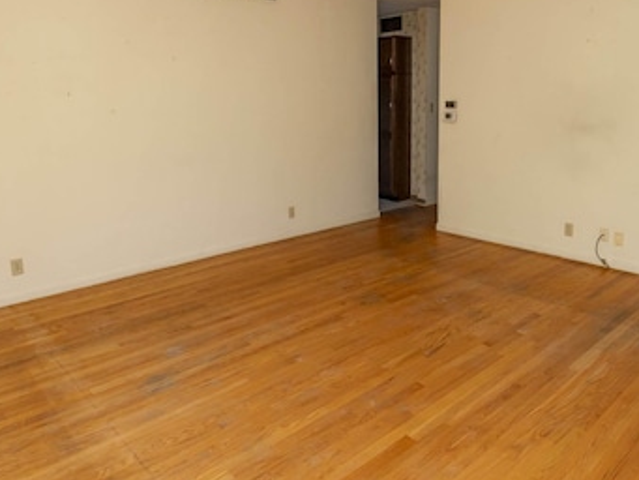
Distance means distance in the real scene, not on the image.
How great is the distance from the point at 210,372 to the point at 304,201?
276cm

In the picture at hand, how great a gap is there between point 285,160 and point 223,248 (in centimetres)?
101

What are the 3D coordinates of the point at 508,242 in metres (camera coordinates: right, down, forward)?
(1.75, 0.02, 4.72)

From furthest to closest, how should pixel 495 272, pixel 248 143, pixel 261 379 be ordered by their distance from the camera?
1. pixel 248 143
2. pixel 495 272
3. pixel 261 379

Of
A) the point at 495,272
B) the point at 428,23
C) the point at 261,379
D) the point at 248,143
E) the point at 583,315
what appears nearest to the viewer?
the point at 261,379

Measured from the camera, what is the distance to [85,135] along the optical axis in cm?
400

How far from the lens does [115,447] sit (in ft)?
7.64

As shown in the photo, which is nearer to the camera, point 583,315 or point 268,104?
point 583,315

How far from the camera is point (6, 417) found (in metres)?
2.61

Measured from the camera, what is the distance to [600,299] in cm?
347

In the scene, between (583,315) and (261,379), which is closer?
(261,379)

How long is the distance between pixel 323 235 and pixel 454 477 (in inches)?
138

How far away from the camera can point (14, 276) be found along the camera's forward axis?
154 inches

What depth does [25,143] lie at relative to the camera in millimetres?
3775

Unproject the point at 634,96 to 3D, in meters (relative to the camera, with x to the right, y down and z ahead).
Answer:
(2.34, -1.06, 3.63)

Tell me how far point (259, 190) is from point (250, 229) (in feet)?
1.23

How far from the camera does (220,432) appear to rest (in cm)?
236

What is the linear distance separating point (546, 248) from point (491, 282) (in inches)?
36.3

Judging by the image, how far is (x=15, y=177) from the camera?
3.78 meters

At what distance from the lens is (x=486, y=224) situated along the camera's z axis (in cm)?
488

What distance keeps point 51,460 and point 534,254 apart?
3.70 m

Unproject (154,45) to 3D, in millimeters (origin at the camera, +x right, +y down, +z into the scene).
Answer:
(-1256, -1517, 4157)

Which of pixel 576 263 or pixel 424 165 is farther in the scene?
pixel 424 165
